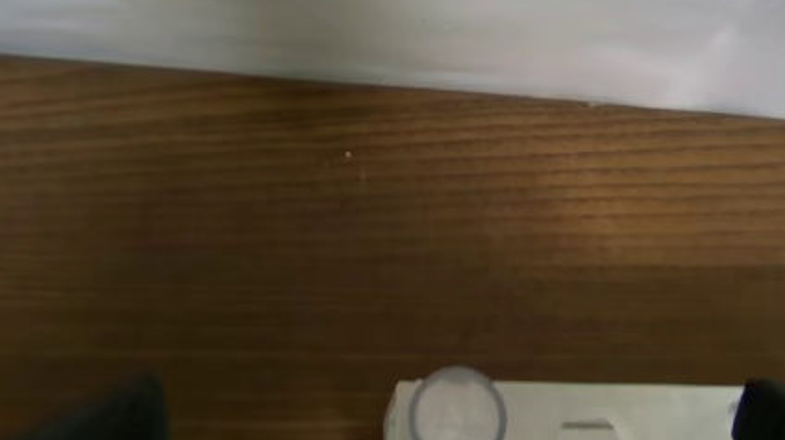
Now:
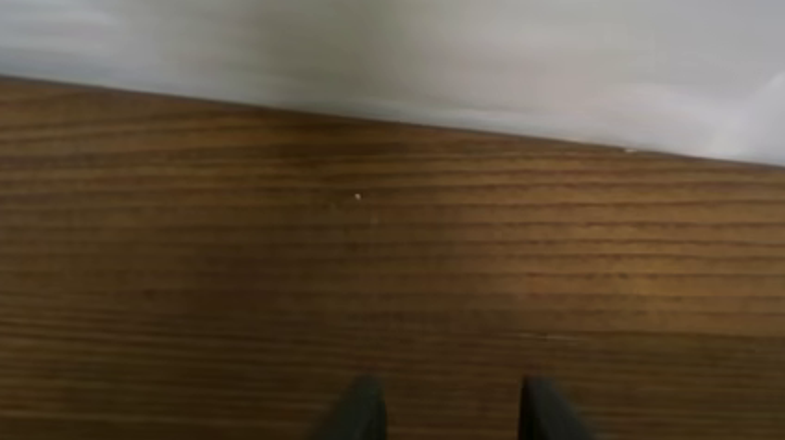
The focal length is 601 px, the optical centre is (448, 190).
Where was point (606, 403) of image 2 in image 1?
[572, 327]
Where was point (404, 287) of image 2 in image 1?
[392, 234]
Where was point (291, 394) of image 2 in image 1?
[296, 329]
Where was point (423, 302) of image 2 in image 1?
[409, 246]
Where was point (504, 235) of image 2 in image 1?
[480, 185]
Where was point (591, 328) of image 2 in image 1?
[558, 263]
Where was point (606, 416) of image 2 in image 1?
[572, 338]
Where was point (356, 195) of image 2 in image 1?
[345, 153]
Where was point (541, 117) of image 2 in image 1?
[511, 77]
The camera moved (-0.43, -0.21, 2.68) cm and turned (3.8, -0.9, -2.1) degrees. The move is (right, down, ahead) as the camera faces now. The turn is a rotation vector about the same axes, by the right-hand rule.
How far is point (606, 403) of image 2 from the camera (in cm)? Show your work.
Same point in image 1: (572, 327)
Lens distortion: small
Without the rotation = (572, 327) rotated by (-3.8, 0.9, 2.1) degrees = (578, 375)
Disparity in x = 578 − 606 = -28 px
Pixels from centre = 578 − 448 = 130 px
Depth = (focal length × move right − pixels from centre × move ahead) / disparity = (601 × (-0.43) − 130 × 2.68) / (-28) = (-258.43 − 348.4) / (-28) = -606.83 / (-28) = 21.7 cm
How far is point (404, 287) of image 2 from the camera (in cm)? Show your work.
Same point in image 1: (392, 234)
Lens distortion: small
Without the rotation = (392, 234) rotated by (-3.8, 0.9, 2.1) degrees = (399, 272)
Disparity in y = 272 − 287 = -15 px
Pixels from centre = 272 − 190 = 82 px
Depth = (focal length × move down − pixels from centre × move ahead) / disparity = (601 × (-0.21) − 82 × 2.68) / (-15) = (-126.21 − 219.76) / (-15) = -345.97 / (-15) = 23.1 cm
